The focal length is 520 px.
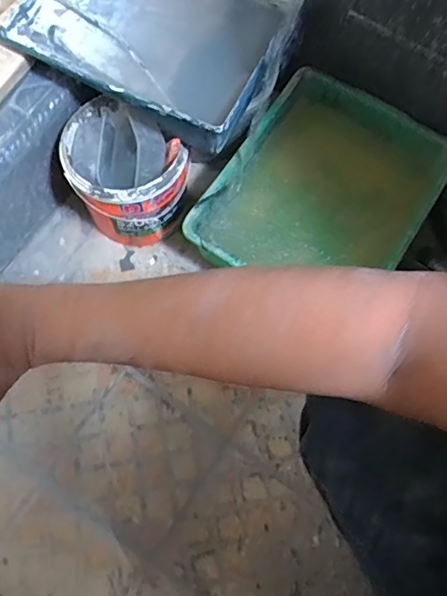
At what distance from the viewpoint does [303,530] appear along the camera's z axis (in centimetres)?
76.3

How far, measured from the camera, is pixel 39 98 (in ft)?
2.472

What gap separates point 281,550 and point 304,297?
22.29 inches

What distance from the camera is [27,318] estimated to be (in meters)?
0.350

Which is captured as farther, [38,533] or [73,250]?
[73,250]

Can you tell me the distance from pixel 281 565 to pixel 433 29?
76.7cm

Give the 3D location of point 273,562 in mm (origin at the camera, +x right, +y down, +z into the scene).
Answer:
(71, 375, 747)

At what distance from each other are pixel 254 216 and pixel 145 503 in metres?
0.470

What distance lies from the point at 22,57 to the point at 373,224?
1.935 ft

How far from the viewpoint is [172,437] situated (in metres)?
0.812

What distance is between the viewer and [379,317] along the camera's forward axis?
0.305m

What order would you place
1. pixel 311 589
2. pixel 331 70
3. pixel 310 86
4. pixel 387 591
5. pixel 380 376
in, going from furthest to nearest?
pixel 331 70 > pixel 310 86 > pixel 311 589 > pixel 387 591 > pixel 380 376

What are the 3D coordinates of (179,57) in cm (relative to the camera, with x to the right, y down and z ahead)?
(-6.5, -35.3, 74.9)

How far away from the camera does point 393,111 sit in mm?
830

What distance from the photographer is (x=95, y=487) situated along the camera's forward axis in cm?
76.9

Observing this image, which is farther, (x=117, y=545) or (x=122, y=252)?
(x=122, y=252)

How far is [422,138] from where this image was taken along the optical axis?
0.811 m

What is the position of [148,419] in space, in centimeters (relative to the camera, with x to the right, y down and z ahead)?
(-12.0, 19.3, 82.8)

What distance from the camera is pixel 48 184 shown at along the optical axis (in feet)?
2.778

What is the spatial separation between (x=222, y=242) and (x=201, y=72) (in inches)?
10.01

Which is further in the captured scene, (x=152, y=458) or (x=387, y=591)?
(x=152, y=458)

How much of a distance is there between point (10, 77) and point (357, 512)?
69.9 cm

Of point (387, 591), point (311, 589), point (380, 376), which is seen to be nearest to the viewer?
point (380, 376)
